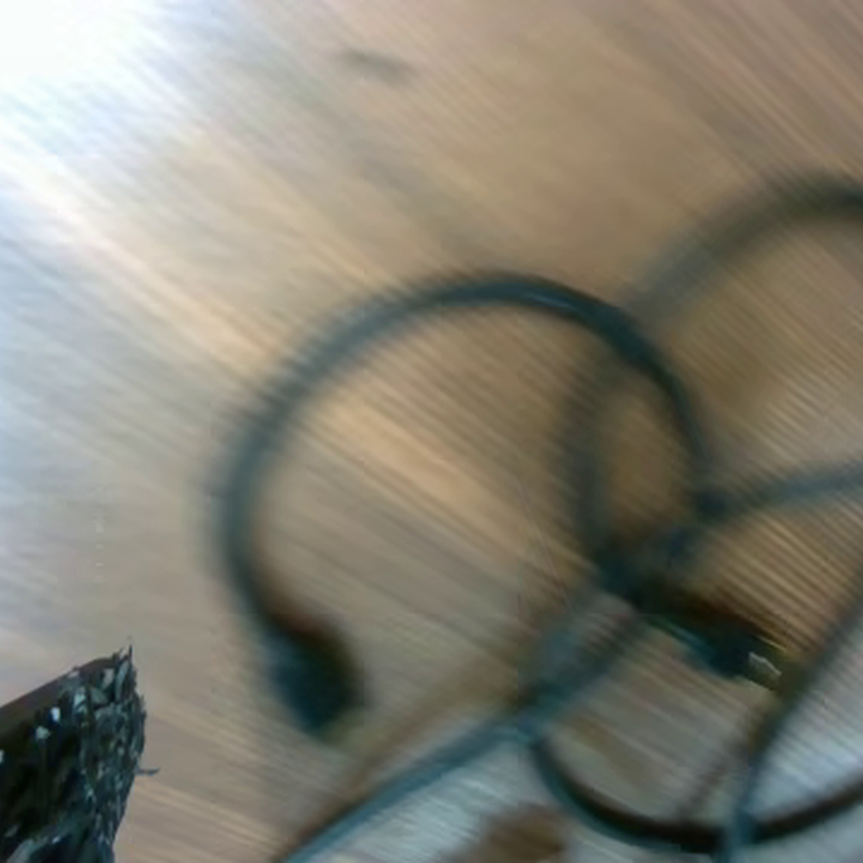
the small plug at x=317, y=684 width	2 centimetres
